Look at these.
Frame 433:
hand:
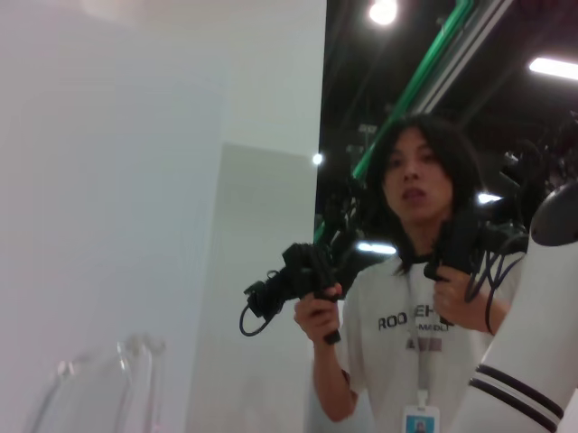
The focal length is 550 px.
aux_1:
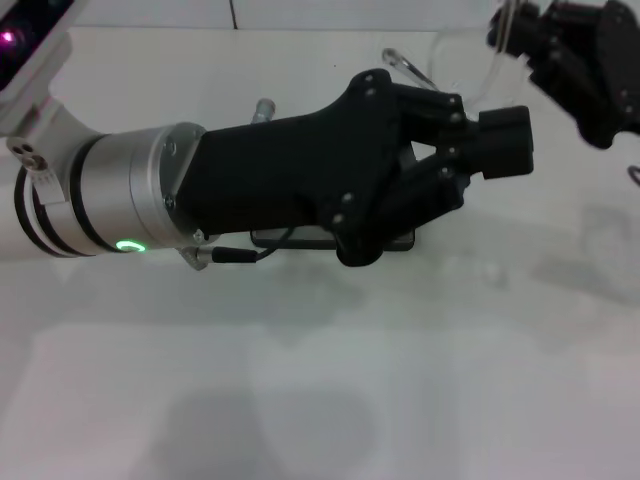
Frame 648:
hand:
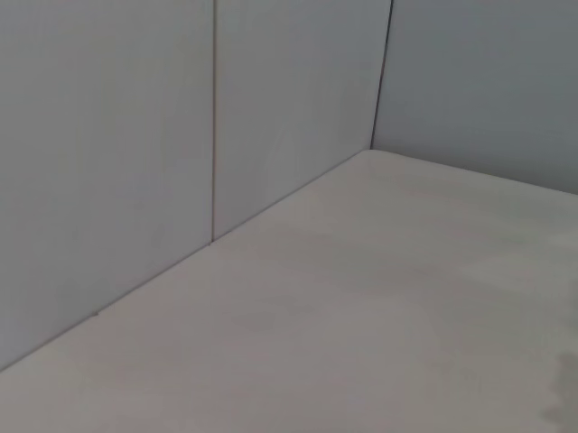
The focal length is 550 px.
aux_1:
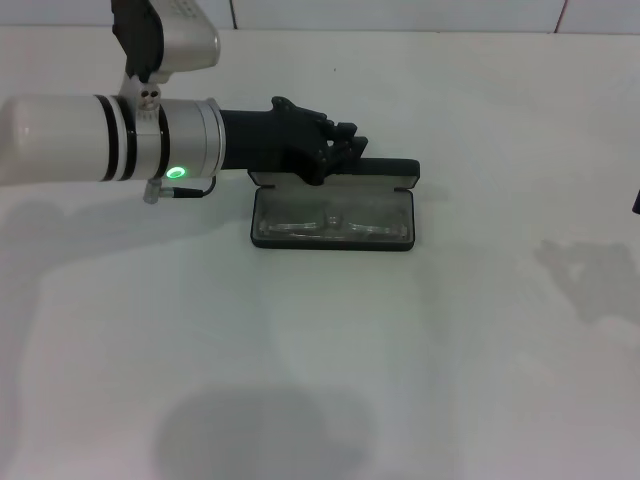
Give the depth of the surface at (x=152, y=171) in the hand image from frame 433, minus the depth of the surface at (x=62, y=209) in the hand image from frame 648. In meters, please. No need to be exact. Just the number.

0.5

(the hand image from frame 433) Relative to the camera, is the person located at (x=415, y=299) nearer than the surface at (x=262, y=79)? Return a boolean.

true

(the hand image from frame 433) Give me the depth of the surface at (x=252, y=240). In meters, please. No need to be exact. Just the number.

1.9

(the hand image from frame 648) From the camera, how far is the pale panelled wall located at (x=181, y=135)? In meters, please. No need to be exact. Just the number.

0.4

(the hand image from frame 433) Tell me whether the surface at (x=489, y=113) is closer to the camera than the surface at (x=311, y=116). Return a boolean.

false

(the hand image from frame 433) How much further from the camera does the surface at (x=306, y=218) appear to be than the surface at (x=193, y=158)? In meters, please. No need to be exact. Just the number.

1.1

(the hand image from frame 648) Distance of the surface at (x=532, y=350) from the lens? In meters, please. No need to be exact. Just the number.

0.4

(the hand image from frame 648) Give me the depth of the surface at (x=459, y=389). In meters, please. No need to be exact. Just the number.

0.4

